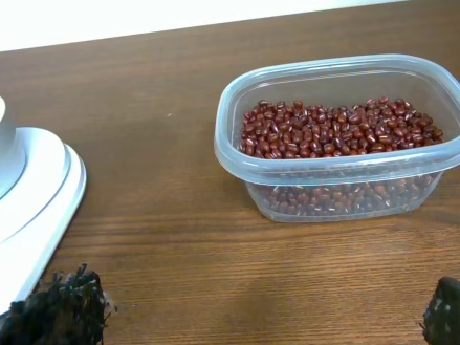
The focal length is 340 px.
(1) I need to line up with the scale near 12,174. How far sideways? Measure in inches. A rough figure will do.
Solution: Left 7 inches.
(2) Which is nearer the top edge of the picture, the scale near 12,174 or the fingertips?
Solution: The scale near 12,174.
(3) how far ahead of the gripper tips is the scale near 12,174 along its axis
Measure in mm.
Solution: ~148 millimetres.
